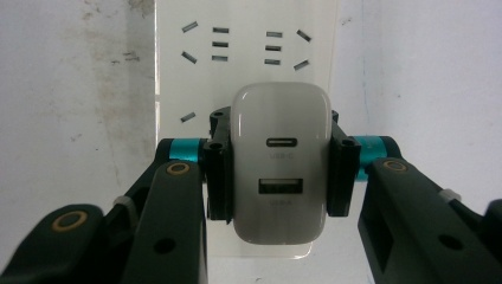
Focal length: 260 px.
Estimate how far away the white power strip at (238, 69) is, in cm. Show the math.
Real size ≈ 8.3 cm
Opposite edges: (158, 69), (330, 69)
Size in pixels = 330 - 158 = 172 px
Depth = focal length × real size / size in pixels = 260 × 8.3 / 172 = 12.5 cm
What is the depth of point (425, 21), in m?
0.154
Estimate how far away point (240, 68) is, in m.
0.124
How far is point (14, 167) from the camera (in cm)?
15.5
